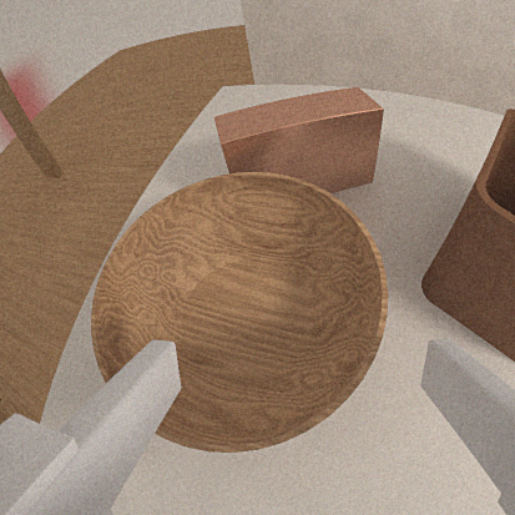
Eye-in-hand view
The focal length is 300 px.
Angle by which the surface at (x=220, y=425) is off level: 54 deg
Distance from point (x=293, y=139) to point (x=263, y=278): 11.3 centimeters
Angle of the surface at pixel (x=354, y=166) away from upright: 0 deg
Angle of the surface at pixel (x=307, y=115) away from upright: 88 deg
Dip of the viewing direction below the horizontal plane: 56 deg
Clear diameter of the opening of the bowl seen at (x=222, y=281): 18.0 centimeters
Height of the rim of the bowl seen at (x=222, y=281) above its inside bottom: 5.7 centimeters
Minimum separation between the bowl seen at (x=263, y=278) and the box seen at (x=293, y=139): 0.9 centimeters
